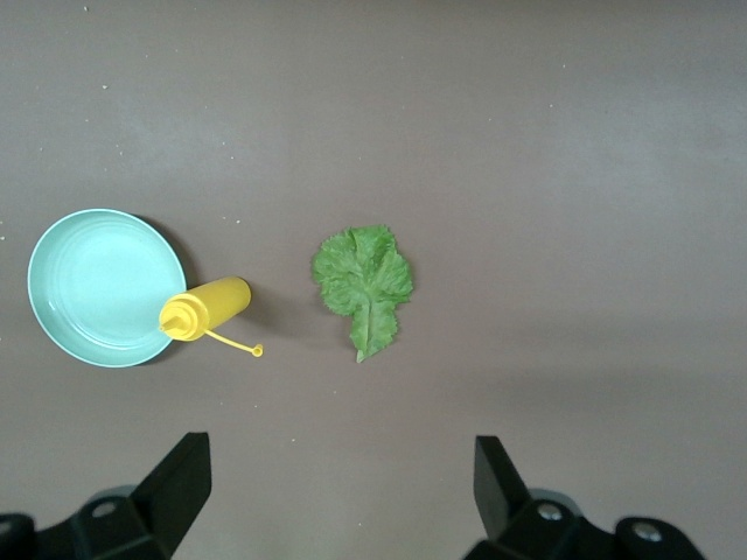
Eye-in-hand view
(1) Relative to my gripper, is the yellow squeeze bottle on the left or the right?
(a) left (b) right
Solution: a
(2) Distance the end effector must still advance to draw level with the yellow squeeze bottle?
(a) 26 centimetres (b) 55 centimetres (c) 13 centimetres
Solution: a
